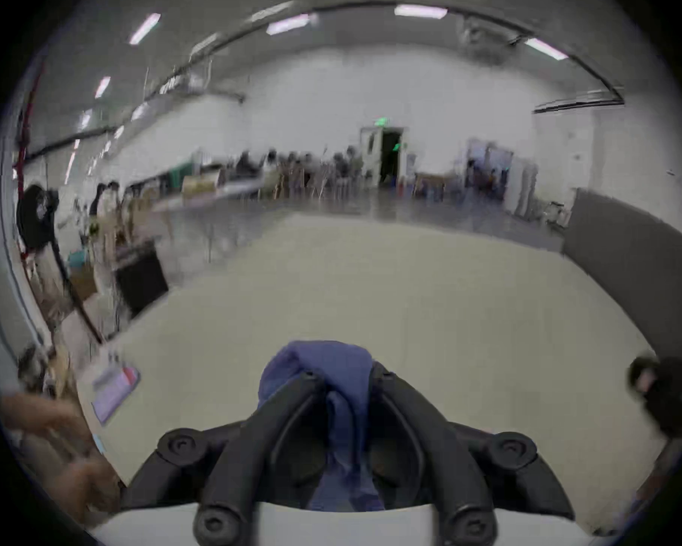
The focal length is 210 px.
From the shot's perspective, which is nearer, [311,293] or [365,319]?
[365,319]

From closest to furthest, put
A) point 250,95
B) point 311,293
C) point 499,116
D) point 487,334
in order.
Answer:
point 487,334 < point 311,293 < point 499,116 < point 250,95

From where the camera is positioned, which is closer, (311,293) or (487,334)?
(487,334)

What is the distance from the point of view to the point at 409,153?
6.047m

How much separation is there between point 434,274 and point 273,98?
29.330ft

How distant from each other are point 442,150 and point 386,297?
720.7 cm

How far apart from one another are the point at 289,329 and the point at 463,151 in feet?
25.089

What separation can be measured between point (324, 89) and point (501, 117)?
241.07 inches

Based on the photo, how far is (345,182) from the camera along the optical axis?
5060 mm

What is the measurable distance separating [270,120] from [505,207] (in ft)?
29.783

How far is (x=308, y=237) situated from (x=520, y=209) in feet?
23.048

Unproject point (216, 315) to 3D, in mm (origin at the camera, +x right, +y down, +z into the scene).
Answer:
(-361, 122, 545)

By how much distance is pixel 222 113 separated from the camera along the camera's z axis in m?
6.595

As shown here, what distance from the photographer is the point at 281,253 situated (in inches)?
36.74

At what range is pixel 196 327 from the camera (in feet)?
1.625

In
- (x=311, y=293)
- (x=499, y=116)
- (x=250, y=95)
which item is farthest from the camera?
(x=250, y=95)

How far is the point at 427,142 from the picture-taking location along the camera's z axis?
571.5 cm

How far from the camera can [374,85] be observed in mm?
5183

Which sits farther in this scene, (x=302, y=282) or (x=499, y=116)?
(x=499, y=116)

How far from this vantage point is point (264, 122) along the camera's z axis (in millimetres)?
6585

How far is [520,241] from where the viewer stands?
338.1cm

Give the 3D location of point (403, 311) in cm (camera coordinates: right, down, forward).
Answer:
(17.2, 10.5, 56.3)

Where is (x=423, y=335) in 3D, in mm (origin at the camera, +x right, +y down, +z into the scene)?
(198, 151, 476)
